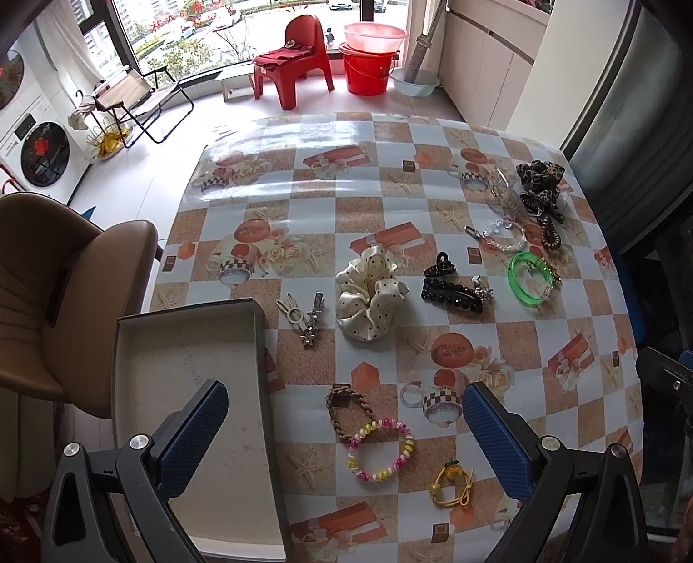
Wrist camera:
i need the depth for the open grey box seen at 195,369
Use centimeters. 28.7 centimeters
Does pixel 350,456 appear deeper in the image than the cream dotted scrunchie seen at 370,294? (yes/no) no
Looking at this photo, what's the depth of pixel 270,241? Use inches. 14.4 inches
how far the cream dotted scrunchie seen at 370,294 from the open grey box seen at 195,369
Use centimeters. 22.6 centimeters
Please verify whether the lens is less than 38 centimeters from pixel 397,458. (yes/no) yes
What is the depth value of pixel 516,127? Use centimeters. 69.1 centimeters
